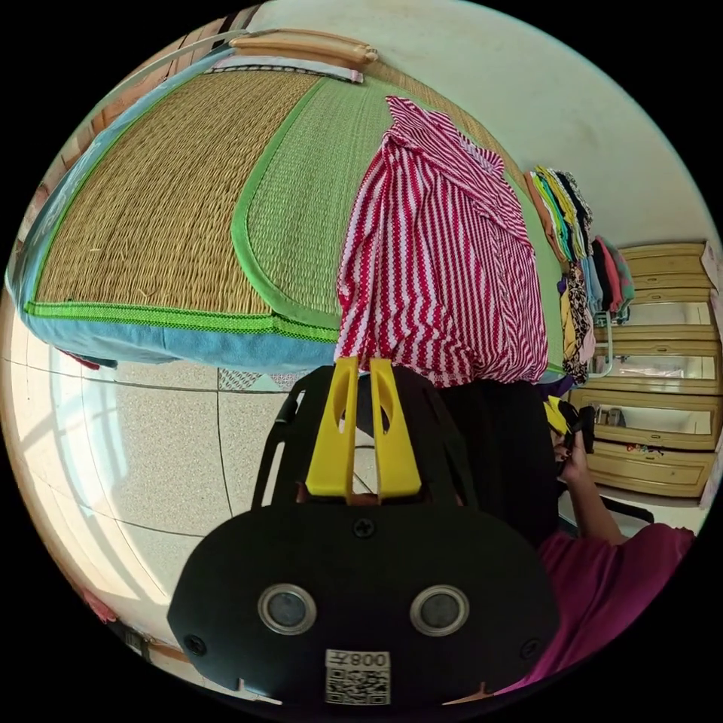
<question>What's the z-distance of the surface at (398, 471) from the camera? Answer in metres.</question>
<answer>Roughly 0.067 m.</answer>
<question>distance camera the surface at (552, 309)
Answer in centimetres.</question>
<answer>The depth is 52.3 cm.</answer>
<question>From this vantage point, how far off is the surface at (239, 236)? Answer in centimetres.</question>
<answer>Looks like 13.8 cm.</answer>
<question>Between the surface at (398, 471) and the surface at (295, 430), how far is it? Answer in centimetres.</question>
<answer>approx 4.2 cm</answer>
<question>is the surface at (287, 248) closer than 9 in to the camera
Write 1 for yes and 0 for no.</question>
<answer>1</answer>
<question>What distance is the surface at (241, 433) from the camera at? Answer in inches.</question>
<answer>Close to 23.3 in.</answer>
